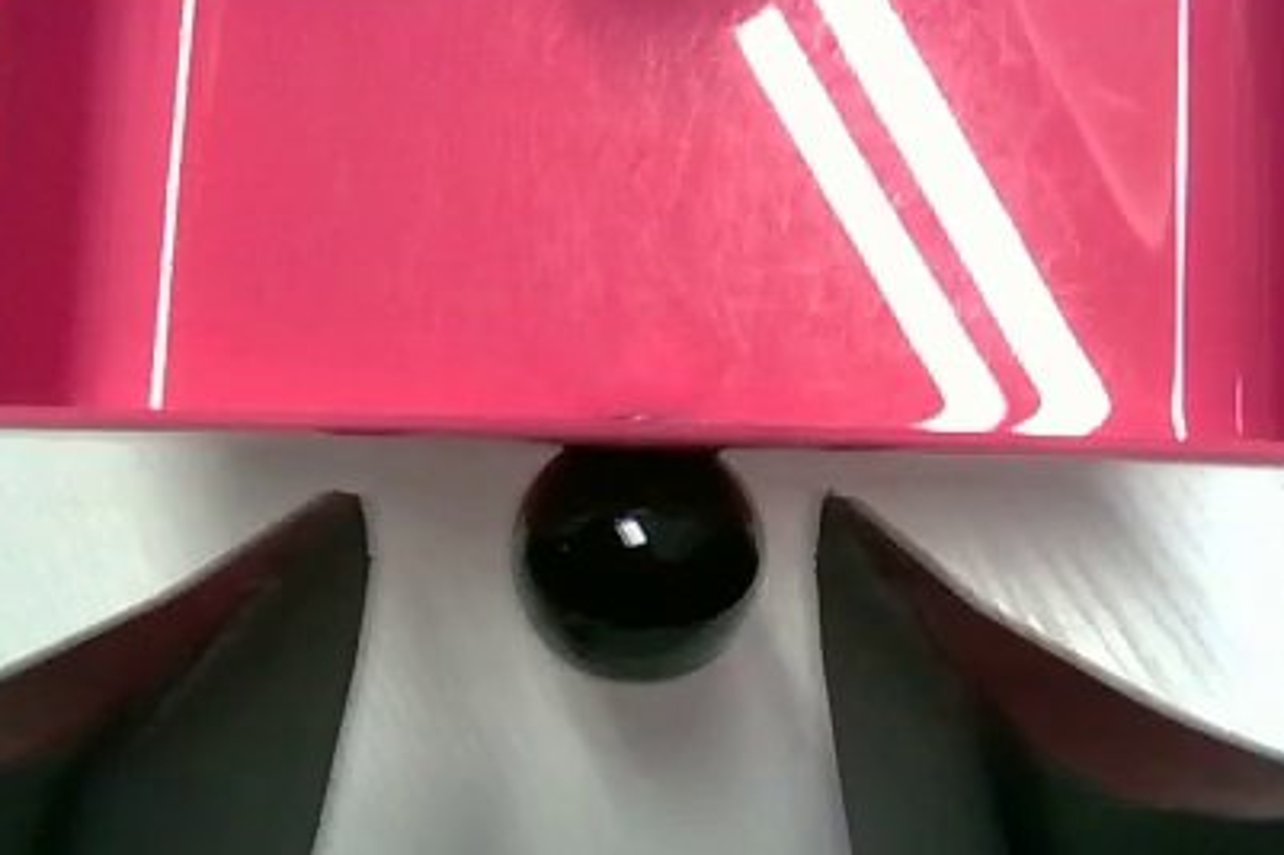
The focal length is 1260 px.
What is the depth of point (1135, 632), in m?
0.212
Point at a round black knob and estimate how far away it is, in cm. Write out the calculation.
Location: (635, 536)
Edges: (520, 563), (757, 563)
Apparent size = 757 - 520 = 237 px
True size ≈ 2.8 cm
Depth = focal length * true size / apparent size = 1260 * 2.8 / 237 = 14.9 cm
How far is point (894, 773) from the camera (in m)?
0.102
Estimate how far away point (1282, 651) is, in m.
0.208
